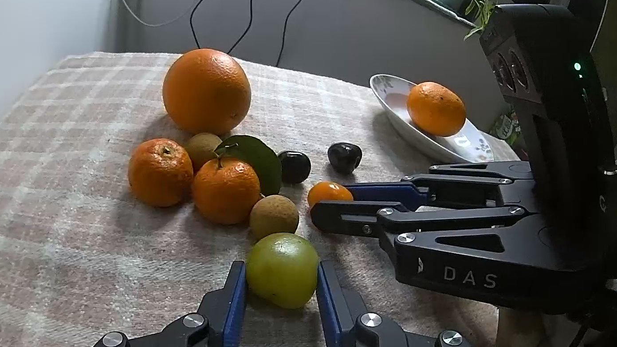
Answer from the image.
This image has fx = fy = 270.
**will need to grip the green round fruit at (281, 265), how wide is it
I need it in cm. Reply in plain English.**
Edge to edge, the green round fruit at (281, 265) spans 3.0 cm.

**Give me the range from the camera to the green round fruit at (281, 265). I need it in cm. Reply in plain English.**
The green round fruit at (281, 265) appears at a camera distance of 10.8 cm.

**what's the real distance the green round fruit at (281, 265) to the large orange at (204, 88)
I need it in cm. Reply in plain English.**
The estimated distance from the large orange at (204, 88) to the green round fruit at (281, 265) is 12.3 cm.

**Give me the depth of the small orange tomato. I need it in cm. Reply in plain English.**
The distance from the camera to the small orange tomato is 16.1 cm.

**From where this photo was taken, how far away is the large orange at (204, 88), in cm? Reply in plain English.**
The camera sees the large orange at (204, 88) at a depth of 16.3 cm.

